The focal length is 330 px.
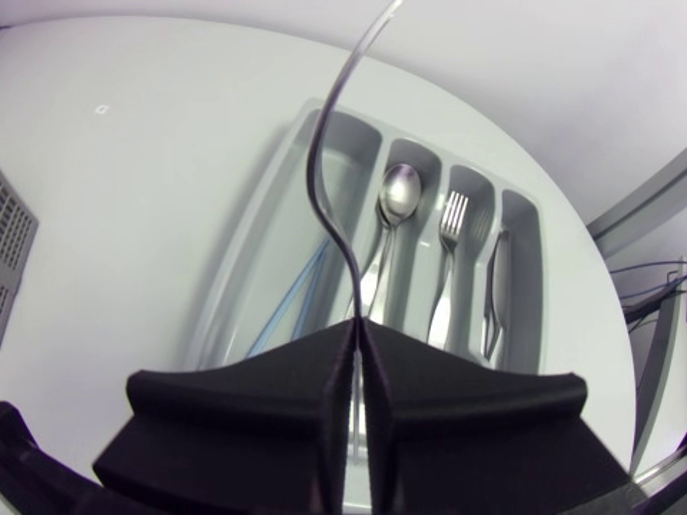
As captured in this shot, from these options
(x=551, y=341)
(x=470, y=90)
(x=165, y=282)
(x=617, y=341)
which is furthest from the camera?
(x=470, y=90)

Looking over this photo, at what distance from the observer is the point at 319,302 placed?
0.868ft

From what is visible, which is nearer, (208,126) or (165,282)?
(165,282)

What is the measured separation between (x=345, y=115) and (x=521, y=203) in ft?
0.720

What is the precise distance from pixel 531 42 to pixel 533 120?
177mm

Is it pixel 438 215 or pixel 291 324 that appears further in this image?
pixel 438 215

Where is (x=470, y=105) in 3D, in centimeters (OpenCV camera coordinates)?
(23.6, -28.5, 52.9)

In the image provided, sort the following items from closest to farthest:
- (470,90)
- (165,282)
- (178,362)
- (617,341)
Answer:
(178,362) < (165,282) < (617,341) < (470,90)

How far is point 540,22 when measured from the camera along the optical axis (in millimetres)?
344

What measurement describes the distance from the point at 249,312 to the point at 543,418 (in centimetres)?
24.2

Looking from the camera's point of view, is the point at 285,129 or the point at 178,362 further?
the point at 285,129

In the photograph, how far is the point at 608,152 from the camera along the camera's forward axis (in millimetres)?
516

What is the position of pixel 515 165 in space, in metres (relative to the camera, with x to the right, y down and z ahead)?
(0.268, -0.142, 0.442)

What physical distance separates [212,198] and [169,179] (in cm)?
5.3

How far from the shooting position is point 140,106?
31.0 cm

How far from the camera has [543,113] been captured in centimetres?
49.8

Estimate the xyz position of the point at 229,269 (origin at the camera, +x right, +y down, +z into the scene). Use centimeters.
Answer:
(-7.8, 0.9, 21.4)

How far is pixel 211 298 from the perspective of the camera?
20.4 centimetres

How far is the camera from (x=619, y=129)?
0.457 meters

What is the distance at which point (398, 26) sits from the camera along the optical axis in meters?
0.422

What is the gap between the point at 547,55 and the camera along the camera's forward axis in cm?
39.1

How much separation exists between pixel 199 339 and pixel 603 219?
24.01 inches

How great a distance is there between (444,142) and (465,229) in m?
0.148
